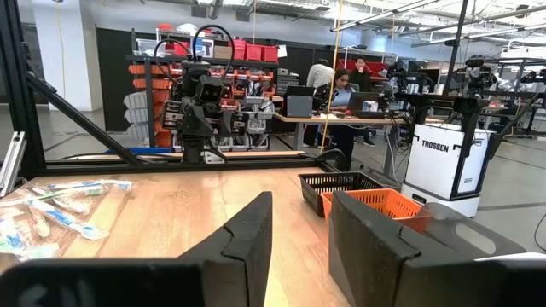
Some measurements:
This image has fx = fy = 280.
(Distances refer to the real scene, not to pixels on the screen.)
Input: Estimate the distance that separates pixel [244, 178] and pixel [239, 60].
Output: roughly 5.7 feet
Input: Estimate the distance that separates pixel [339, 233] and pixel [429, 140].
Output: roughly 8.6 feet
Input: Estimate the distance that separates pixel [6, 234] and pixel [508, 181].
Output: roughly 14.5 feet
